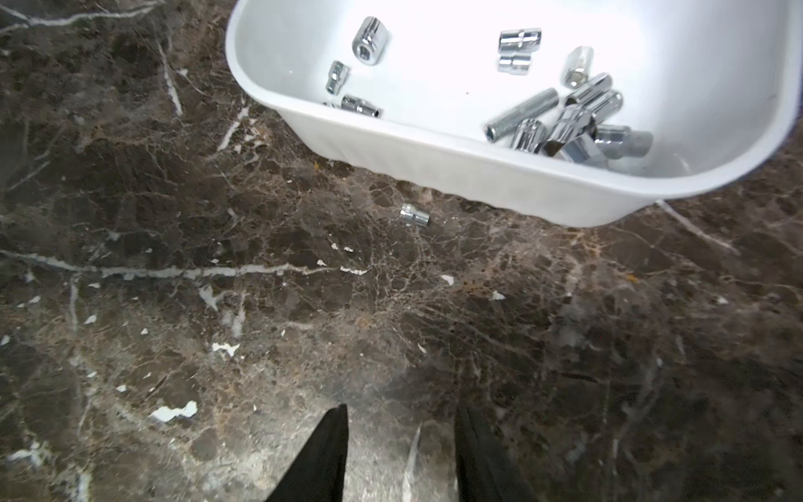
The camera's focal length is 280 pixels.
Sideways adjustment for the long chrome socket located at x=531, y=131?
[a] right 0.08 m [b] left 0.08 m
a

From the tips of the fingers, how far forward along the approach axis is the thin socket located at x=542, y=101?
[a] 0.13 m [b] 0.24 m
a

The short socket located at x=372, y=37 is the target. How far do I shift sideways and vertically to align?
[a] left 0.02 m, up 0.13 m [b] right 0.02 m, down 0.13 m [c] right 0.02 m, up 0.13 m [d] left 0.02 m, down 0.13 m
a

Which side of the fingers is the thin socket located at x=542, y=101 on, and how far over?
[a] left 0.09 m [b] right 0.09 m
b

